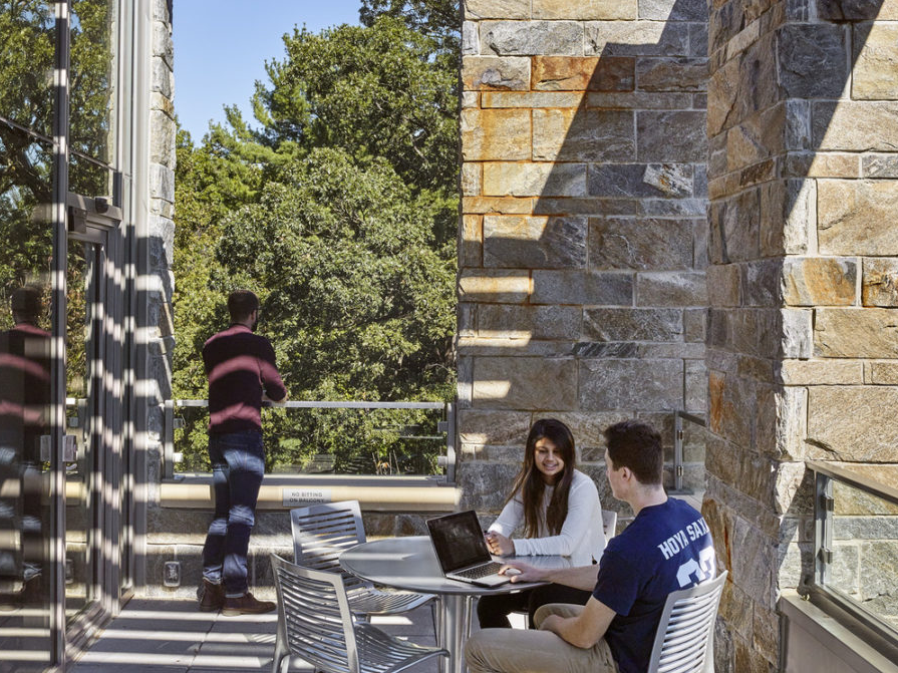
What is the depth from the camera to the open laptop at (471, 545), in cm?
423.0
